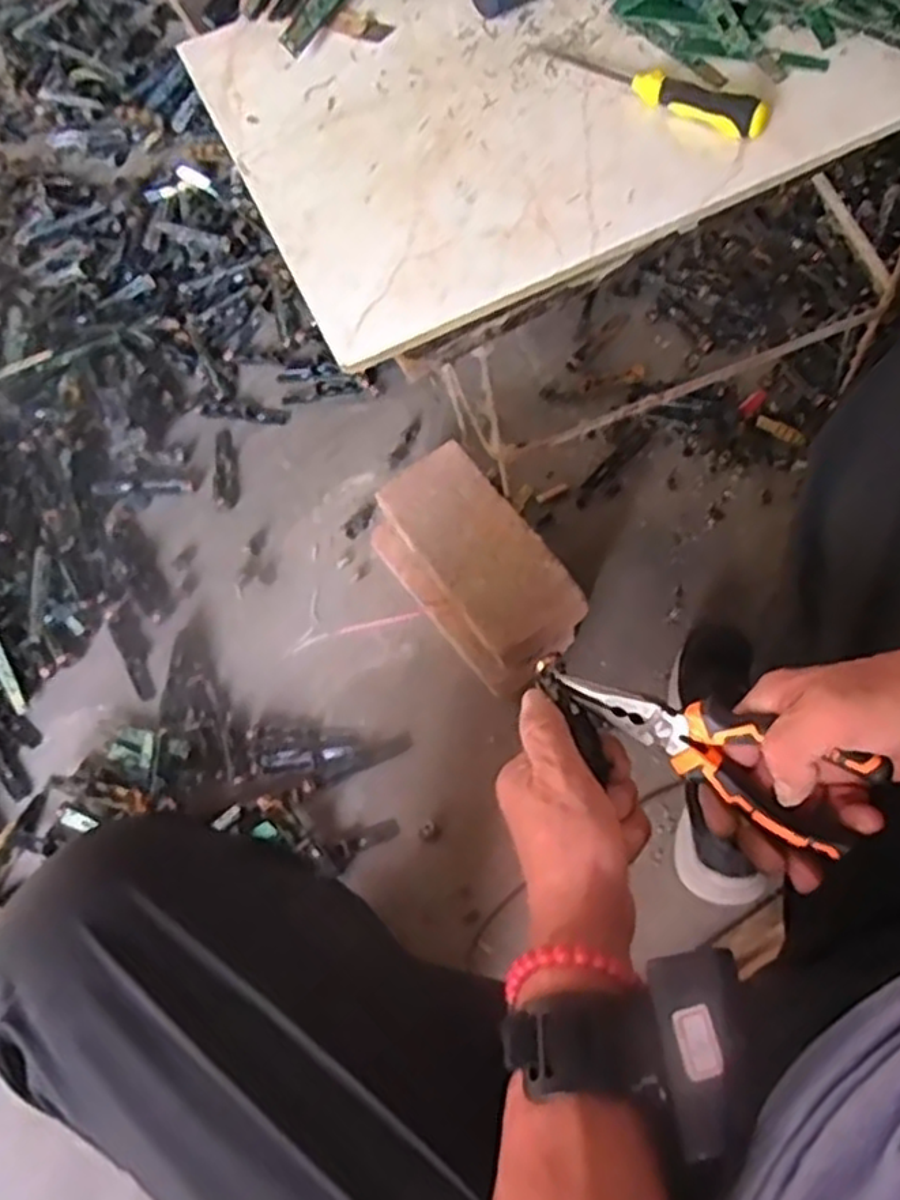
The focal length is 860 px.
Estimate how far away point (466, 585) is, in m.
0.844
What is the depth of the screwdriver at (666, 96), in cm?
54.8
